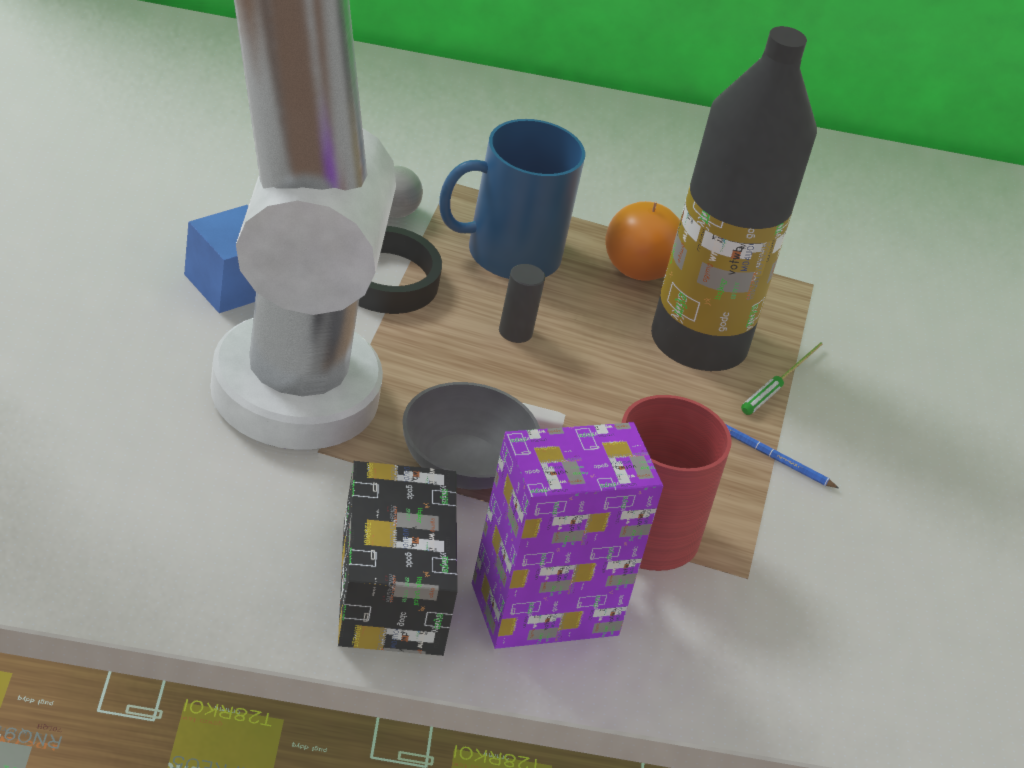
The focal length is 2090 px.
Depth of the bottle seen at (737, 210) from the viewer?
1.70 m
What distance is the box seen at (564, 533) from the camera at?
1.46 m
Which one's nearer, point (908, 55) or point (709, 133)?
point (709, 133)
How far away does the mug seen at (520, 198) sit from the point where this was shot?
1.80 m
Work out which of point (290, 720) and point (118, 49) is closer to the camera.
point (118, 49)
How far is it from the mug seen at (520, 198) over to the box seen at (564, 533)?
0.43 m
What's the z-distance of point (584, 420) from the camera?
1.73 m
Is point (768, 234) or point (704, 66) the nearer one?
point (768, 234)
